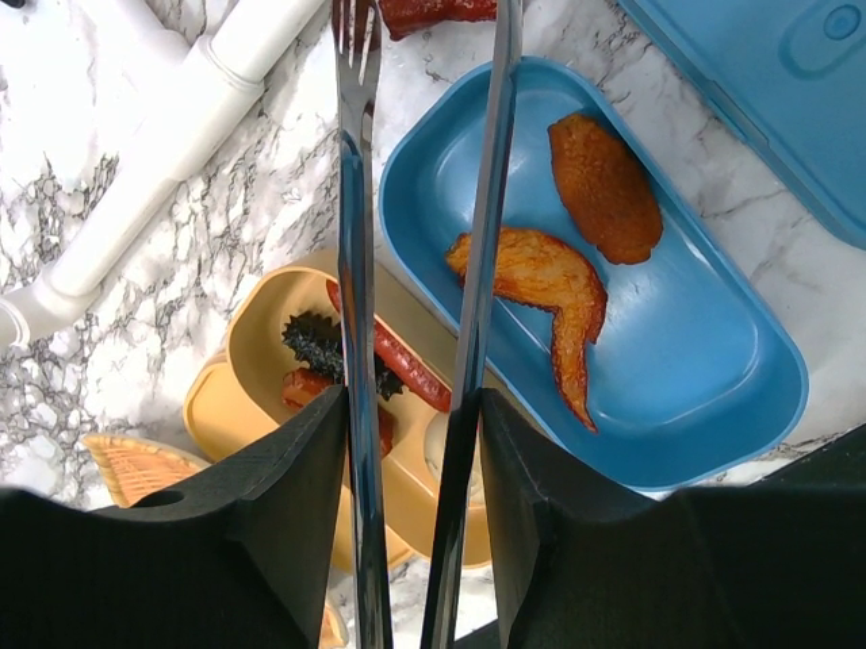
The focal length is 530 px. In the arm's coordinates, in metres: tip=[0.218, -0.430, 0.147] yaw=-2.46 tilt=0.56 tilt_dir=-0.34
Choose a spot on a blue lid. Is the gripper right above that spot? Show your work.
Blue lid: at (777, 66)
Spot straight below the gripper: (492, 286)
Offset right in the image ≈ 0.098 m
Offset up in the image ≈ 0.089 m
Image right, in the arm's axes = (cos(yaw), sin(yaw)) = (cos(-2.46), sin(-2.46)) = (-0.777, -0.630)
Image up, in the arm's axes = (-sin(yaw), cos(yaw)) = (0.630, -0.777)
Move = offset right × image right + offset up × image up = 0.098 × (-0.777, -0.630) + 0.089 × (0.630, -0.777) = (-0.020, -0.131) m
New position = tip + move = (0.218, -0.430) + (-0.020, -0.131) = (0.198, -0.561) m
Length of the move = √((-0.020)² + (-0.131)²) = 0.133 m
Lined up (within 0.02 m)? 0.133 ≥ 0.02, so no
